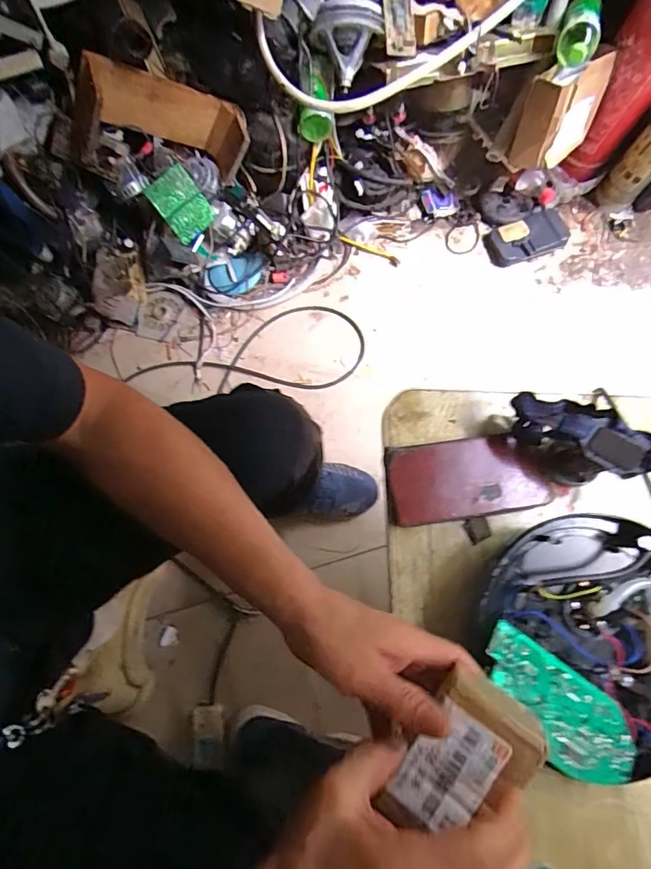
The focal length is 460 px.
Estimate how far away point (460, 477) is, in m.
0.47
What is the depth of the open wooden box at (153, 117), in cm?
89.4
